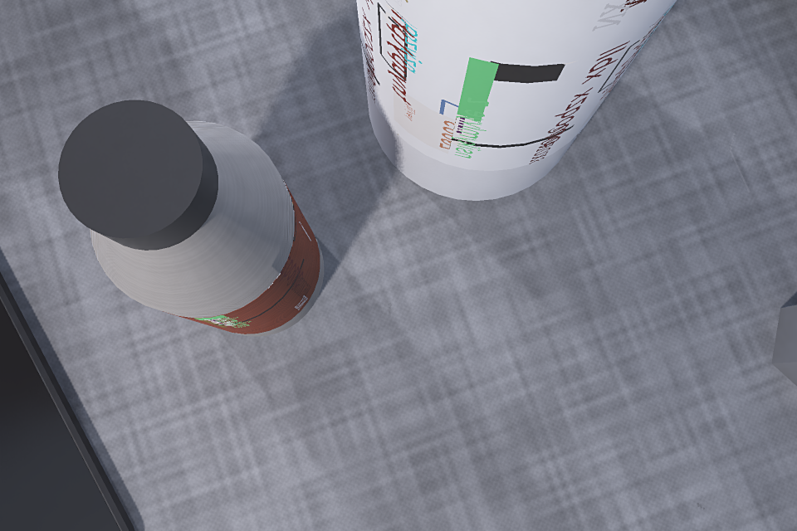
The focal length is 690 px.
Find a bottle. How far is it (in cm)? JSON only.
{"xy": [191, 218], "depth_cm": 14.6}
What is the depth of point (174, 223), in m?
0.142
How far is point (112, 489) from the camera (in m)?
0.256
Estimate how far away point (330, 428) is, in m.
0.263
